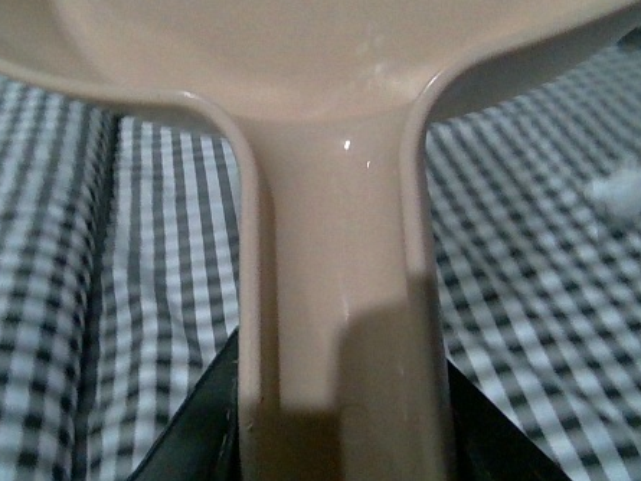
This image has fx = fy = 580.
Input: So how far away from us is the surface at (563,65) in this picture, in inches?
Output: about 4.2 inches
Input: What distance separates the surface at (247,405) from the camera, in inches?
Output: about 3.0 inches
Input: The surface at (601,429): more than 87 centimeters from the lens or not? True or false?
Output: false
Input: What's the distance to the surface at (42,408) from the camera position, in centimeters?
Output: about 32.5 centimeters
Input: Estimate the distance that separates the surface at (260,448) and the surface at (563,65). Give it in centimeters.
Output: about 8.4 centimeters
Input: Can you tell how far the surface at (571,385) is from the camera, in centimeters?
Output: about 39.2 centimeters
